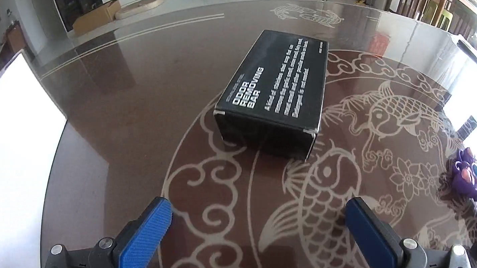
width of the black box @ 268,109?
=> Around 5.7 centimeters
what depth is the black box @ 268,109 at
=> Around 11.0 centimeters
